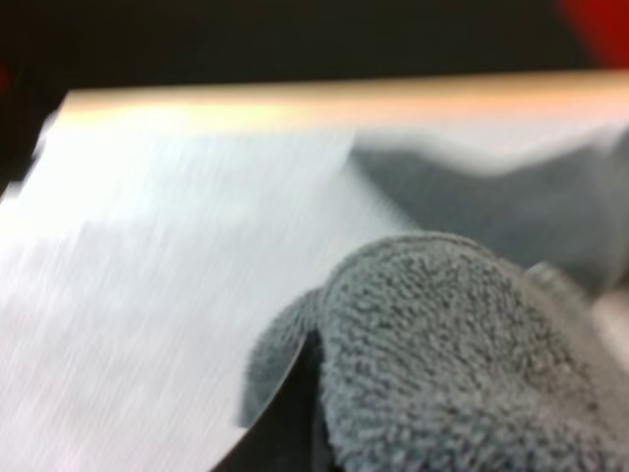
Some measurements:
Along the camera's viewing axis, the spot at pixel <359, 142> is 564 mm out.
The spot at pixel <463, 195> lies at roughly 446 mm from the camera.
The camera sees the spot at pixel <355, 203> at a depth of 529 mm.
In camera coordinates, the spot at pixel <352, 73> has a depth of 632 mm.
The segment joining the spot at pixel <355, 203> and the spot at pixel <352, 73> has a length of 177 mm.
